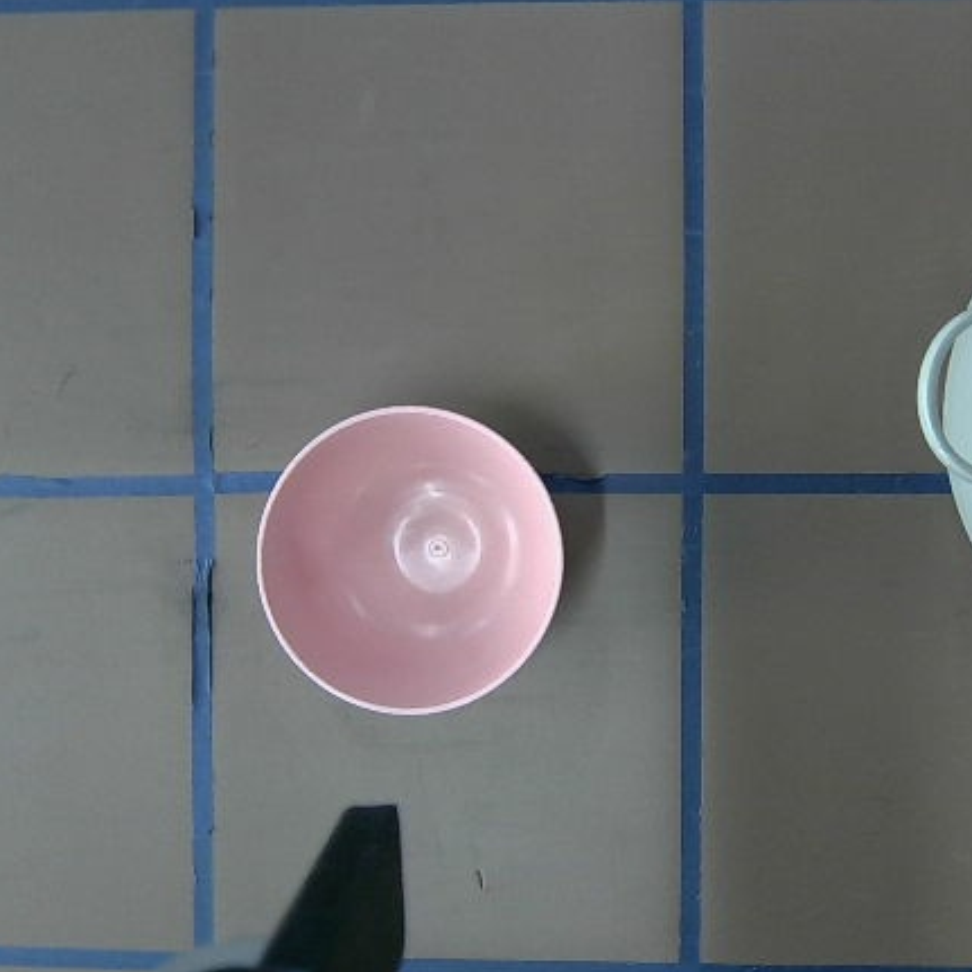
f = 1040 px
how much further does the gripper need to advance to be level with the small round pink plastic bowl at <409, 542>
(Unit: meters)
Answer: 0.344
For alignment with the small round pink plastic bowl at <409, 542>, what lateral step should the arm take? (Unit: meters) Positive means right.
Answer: -0.121
